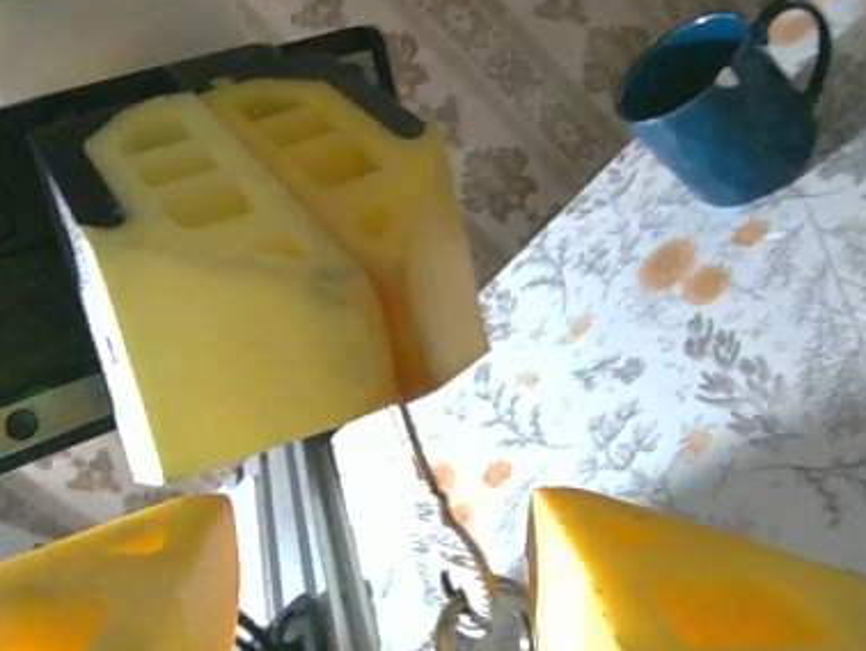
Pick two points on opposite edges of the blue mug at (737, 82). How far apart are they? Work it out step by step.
Real size ≈ 10.6 cm
Endpoints: (681, 26), (809, 154)
Size in the image = sqrt((809 - 681)^2 + (154 - 26)^2) = 181 px
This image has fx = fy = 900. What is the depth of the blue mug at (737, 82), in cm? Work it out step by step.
Distance = focal length * real size / size in the image = 900 * 10.6 / 181 = 52.7 cm
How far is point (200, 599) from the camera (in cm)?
7.6
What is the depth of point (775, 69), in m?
0.500
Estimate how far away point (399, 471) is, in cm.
60.8
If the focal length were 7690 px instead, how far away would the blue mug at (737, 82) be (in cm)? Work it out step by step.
Distance = focal length * real size / size in the image = 7690 * 10.6 / 181 = 450.4 cm
